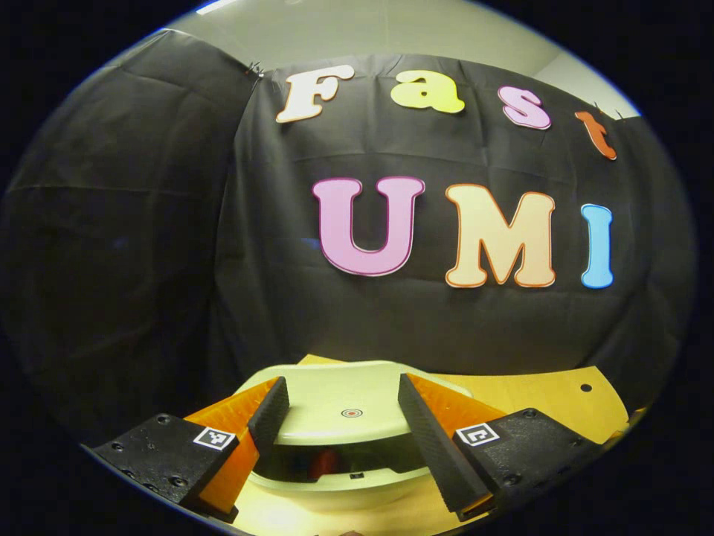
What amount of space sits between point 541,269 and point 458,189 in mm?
332

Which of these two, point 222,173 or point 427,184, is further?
point 222,173

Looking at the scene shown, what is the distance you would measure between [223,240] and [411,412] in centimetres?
79.1

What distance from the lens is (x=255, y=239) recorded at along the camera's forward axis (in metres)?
0.70

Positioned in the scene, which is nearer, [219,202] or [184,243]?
[184,243]

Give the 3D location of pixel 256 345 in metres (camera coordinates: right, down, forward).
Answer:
(-0.370, 0.324, 0.781)

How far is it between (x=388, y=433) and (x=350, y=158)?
66.3cm

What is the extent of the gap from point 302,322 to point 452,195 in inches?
23.69

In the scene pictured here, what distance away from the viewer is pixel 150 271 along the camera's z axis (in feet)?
1.43

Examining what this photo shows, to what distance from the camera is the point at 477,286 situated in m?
0.56

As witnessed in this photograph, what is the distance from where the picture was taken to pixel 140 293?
0.40 meters

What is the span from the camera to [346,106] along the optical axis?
57.0cm

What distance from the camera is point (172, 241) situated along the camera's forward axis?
50.5 cm

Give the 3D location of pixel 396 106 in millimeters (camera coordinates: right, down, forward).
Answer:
(128, -543, 543)

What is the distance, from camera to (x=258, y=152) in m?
0.66

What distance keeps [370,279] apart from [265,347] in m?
0.49

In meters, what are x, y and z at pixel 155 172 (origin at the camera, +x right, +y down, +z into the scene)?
(-0.496, -0.278, 0.385)

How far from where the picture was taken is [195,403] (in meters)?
0.57

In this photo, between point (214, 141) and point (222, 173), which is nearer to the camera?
point (214, 141)

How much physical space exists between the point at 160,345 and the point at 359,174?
2.570ft

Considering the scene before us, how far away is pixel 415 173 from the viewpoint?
1.831 ft
